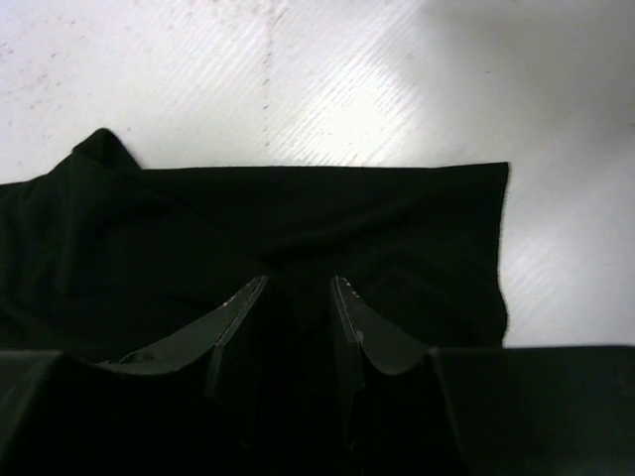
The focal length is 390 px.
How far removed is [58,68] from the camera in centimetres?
19.4

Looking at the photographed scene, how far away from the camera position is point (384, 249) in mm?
164

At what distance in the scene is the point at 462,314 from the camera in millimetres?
157

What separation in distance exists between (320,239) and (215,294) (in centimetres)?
5.2

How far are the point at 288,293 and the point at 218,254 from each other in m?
0.036

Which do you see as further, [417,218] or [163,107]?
[163,107]

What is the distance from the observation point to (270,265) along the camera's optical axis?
0.170m

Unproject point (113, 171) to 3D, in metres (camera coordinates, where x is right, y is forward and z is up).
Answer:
(-0.087, 0.170, 0.032)

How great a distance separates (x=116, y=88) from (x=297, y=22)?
0.308ft

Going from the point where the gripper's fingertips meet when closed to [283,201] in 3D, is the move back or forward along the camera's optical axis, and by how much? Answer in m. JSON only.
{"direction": "forward", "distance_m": 0.022}

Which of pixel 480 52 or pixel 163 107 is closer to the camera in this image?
pixel 480 52

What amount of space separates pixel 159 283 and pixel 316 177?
0.085 meters

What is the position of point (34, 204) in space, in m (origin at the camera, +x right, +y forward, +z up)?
(-0.132, 0.183, 0.019)

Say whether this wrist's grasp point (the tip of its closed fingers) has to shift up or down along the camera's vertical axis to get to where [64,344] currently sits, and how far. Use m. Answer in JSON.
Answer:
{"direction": "down", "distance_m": 0.030}

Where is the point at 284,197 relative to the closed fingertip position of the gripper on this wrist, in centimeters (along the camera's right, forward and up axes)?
(-0.7, 2.2, 3.7)

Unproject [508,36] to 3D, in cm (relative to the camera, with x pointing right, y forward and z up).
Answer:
(8.4, 16.2, 8.8)

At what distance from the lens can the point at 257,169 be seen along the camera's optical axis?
173mm

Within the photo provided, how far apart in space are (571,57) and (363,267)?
0.402ft

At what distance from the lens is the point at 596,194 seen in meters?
0.157

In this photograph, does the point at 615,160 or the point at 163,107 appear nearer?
the point at 615,160

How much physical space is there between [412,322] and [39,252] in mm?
177

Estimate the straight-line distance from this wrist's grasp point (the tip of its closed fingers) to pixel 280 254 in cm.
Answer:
2.4

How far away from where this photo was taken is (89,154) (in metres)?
0.176

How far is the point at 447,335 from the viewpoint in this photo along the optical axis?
0.520ft

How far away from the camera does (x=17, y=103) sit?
19.7cm
